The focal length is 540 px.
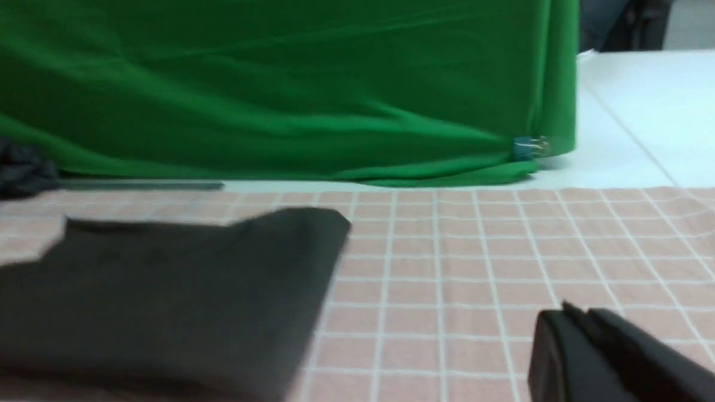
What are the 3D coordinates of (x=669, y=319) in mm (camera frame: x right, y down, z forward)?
(249, 95, 428)

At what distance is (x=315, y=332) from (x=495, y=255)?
7.80 inches

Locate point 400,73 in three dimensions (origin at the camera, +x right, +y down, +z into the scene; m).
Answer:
(0.052, -0.155, 0.658)

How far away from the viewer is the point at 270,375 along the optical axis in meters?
0.373

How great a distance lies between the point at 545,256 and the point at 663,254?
0.110 metres

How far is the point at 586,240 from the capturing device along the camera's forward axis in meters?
0.542

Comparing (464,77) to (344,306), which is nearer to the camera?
(344,306)

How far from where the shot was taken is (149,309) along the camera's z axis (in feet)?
1.493

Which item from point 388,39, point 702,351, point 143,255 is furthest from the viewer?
point 388,39

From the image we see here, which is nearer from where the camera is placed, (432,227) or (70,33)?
(432,227)

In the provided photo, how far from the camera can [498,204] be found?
623 mm

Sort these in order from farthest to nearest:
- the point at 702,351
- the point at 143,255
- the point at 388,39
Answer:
1. the point at 388,39
2. the point at 143,255
3. the point at 702,351

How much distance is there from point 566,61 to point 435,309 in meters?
0.370

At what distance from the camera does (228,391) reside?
1.260 ft

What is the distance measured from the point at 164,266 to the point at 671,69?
105.9 cm

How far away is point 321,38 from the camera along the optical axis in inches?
25.81

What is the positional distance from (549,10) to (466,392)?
1.466ft

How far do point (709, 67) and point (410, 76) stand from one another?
2.631 feet

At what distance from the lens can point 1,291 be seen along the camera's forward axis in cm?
48.8

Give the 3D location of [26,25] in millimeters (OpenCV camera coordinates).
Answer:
(-411, -218, 692)

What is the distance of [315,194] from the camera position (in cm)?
67.5

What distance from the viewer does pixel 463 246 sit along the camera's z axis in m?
0.545

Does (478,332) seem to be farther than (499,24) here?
No
